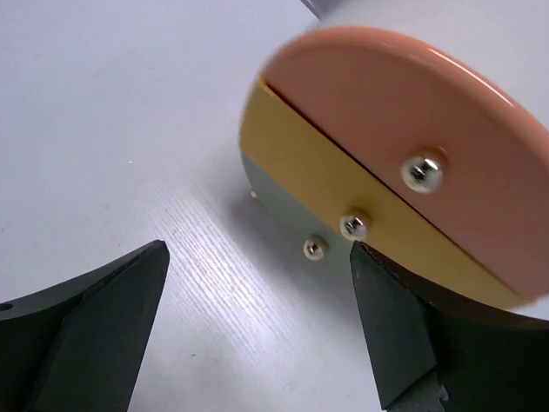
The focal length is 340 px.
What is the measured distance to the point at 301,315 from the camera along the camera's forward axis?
339 millimetres

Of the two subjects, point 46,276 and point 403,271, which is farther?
point 46,276

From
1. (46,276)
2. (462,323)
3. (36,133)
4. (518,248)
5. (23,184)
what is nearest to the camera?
(462,323)

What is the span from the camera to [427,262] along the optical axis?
0.756 feet

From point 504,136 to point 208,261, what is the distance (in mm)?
268

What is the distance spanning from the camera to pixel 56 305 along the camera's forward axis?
77 millimetres

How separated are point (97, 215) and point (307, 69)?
0.838 ft

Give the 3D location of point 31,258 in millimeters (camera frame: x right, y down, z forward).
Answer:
(-221, 48, 305)

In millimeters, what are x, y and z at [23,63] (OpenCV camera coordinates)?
(-276, -157, 372)

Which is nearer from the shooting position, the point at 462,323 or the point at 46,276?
the point at 462,323

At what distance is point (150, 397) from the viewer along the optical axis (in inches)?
11.26

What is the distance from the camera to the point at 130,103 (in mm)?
383

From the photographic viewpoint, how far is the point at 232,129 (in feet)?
1.309

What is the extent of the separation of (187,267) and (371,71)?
248mm

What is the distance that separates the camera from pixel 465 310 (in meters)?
0.076

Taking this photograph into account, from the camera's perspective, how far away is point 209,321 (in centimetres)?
31.9

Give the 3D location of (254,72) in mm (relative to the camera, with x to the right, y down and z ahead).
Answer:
(-26, -170, 437)

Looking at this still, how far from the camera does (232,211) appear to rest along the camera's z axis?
14.29 inches

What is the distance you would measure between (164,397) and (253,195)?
0.689ft

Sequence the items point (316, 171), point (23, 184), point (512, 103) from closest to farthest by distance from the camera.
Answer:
point (512, 103)
point (316, 171)
point (23, 184)

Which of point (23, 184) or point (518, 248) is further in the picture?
point (23, 184)

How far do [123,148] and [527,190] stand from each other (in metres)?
0.350

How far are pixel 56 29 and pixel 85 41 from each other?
34 millimetres
